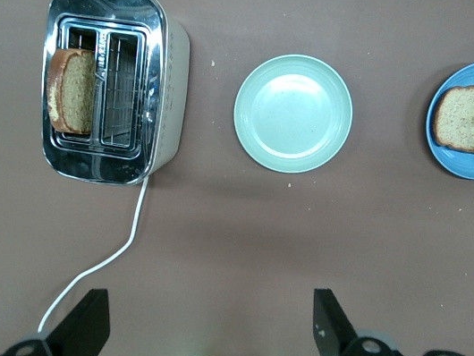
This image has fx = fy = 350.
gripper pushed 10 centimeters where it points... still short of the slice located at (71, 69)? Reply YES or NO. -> YES.
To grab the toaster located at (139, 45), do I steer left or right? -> left
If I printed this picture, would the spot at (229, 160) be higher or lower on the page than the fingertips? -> Higher.
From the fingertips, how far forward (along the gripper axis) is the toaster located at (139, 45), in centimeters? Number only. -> 27.3
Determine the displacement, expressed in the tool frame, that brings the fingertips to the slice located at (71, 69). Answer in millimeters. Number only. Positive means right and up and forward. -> [-183, 154, 259]
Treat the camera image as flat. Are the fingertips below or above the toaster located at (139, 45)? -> Below.
